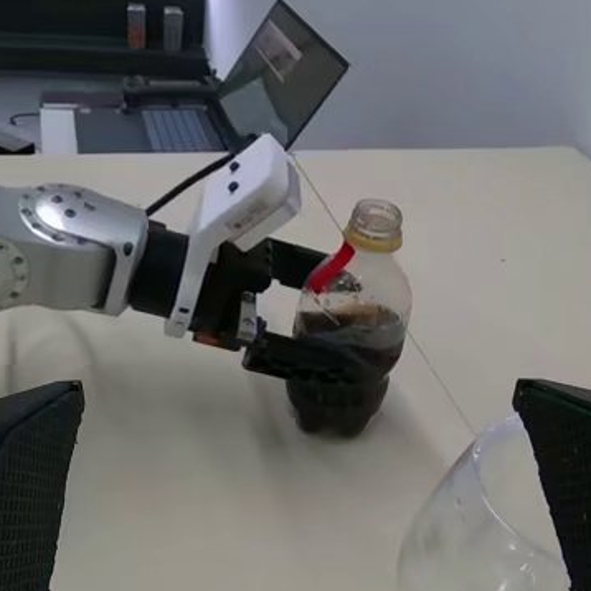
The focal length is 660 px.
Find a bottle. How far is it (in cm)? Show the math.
Pixel: (354, 306)
Edges: (299, 307), (405, 328)
Size in pixels = √((405 - 299)² + (328 - 307)²) = 108 px
Physical size ≈ 6.0 cm
Depth = focal length × physical size / size in pixels = 660 × 6.0 / 108 = 36.7 cm
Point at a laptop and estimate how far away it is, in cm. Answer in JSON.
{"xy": [288, 70], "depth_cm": 94.5}
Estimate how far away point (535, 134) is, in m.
0.87
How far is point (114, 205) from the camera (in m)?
0.34
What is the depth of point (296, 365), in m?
0.36
